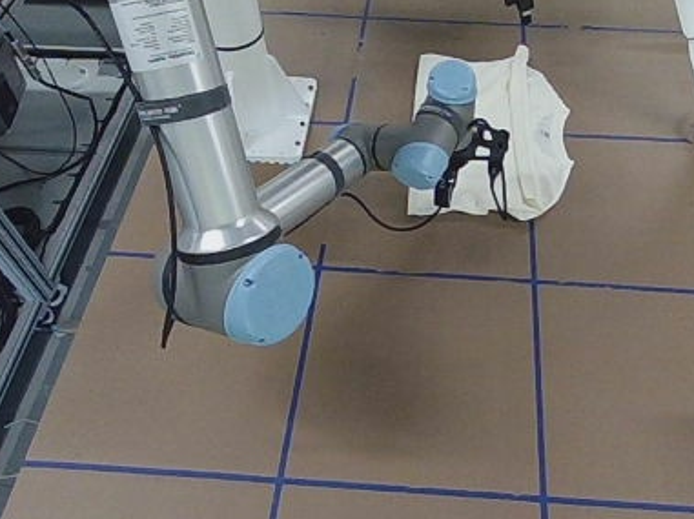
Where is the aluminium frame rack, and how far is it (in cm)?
(0, 144), 245.2 cm
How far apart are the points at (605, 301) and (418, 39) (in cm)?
84.3
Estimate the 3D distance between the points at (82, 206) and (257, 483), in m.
1.69
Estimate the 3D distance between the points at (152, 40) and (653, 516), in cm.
89.9
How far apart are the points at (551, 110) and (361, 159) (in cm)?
62.6
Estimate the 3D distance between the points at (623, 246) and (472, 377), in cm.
41.6
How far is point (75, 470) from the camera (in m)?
1.03
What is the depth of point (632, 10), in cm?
172.8
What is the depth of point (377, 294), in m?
1.22
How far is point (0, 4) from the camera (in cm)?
181.0
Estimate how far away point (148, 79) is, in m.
0.64
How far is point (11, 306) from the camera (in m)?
2.04
